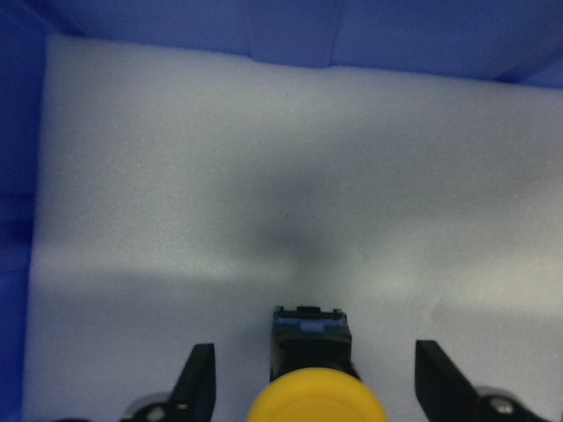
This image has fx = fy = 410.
Comparing distances from the fingertips to the blue bin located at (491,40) and to the yellow button, the shorter one belongs to the yellow button.
